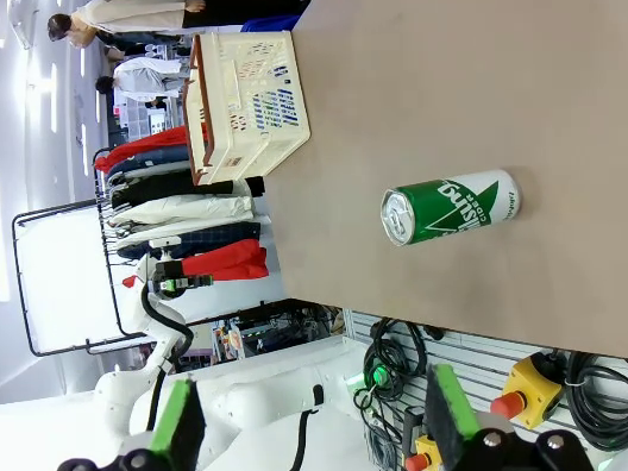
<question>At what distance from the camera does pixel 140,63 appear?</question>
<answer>13.8 ft</answer>
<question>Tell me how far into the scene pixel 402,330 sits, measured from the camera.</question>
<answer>3.0 ft</answer>
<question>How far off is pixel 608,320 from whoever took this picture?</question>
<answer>1.0 ft</answer>
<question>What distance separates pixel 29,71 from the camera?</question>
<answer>12.9 ft</answer>
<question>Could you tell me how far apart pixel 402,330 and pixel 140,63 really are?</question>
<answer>14.6 ft</answer>
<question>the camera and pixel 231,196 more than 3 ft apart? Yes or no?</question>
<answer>Yes</answer>
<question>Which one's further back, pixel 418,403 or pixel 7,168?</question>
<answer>Pixel 7,168</answer>
